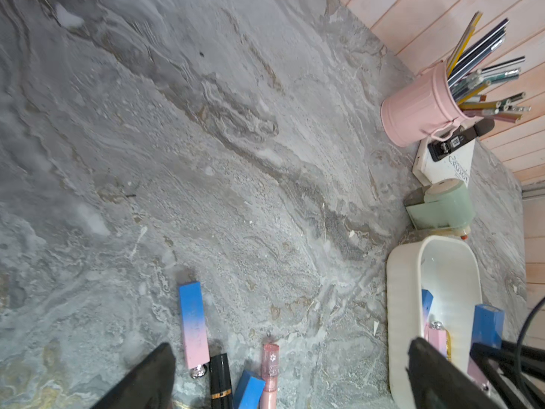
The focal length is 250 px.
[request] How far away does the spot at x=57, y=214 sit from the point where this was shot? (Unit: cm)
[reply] 22 cm
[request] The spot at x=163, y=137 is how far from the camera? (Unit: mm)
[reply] 267 mm
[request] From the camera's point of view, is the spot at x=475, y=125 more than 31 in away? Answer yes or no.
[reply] no
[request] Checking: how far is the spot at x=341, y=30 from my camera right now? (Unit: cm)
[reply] 42 cm
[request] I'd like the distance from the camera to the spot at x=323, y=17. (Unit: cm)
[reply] 41 cm
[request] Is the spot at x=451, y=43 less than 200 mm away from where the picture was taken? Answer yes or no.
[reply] no
